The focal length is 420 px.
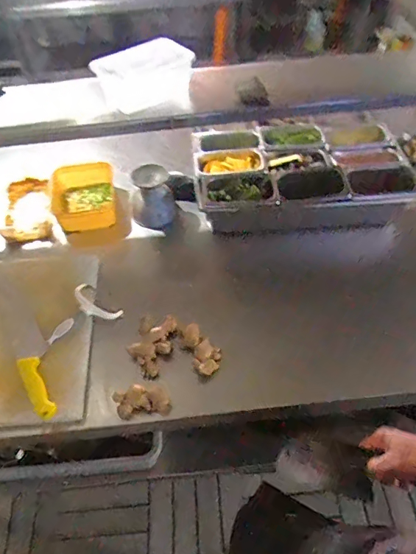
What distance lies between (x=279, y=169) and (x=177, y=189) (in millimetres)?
259

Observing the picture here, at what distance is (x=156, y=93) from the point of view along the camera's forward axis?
0.85 m

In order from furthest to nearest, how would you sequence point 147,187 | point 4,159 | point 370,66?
1. point 4,159
2. point 147,187
3. point 370,66

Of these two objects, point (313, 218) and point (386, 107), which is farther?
point (386, 107)

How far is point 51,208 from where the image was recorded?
3.518 feet

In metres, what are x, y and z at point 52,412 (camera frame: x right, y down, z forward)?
(-0.272, 0.237, 0.730)

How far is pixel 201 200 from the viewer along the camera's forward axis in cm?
100.6

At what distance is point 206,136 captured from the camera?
115.0 cm

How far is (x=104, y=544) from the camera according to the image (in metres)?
1.29

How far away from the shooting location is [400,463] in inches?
24.02

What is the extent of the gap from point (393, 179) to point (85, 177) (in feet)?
2.61

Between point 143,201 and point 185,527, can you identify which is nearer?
point 143,201

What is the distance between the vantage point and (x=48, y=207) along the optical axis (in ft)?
3.65

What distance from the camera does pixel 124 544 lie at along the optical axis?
1294 mm

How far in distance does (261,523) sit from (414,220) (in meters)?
0.84

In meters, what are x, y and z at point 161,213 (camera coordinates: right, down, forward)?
(-0.116, -0.158, 1.065)

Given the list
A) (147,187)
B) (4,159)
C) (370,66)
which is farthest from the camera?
(4,159)

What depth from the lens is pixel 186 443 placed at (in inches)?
45.57

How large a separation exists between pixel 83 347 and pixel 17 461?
0.53 meters

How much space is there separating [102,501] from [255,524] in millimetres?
542

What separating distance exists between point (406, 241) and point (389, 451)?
547 millimetres

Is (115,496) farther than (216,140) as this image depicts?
Yes

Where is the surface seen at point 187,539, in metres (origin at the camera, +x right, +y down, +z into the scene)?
(-0.064, 0.814, 1.282)
